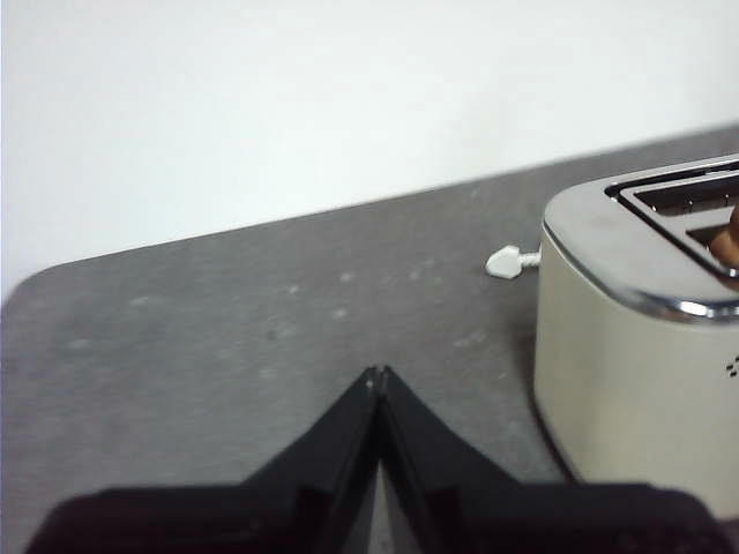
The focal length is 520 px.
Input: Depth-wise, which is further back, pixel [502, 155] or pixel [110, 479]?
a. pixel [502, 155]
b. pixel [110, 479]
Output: a
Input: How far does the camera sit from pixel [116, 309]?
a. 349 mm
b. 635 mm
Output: b
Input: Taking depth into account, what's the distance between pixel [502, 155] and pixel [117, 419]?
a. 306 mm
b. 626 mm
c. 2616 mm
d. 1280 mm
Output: b
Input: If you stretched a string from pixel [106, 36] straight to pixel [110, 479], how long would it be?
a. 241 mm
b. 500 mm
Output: b
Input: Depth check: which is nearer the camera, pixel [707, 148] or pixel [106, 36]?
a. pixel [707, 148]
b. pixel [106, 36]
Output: b
